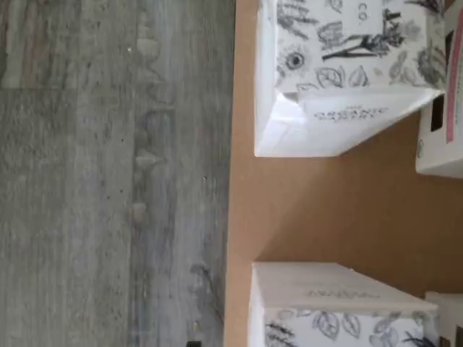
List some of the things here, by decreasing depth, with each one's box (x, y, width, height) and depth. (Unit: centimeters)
- white box: [416, 0, 47, 178], 30.1 cm
- white box: [247, 262, 191, 85], 16.1 cm
- white floral box: [255, 0, 191, 157], 16.0 cm

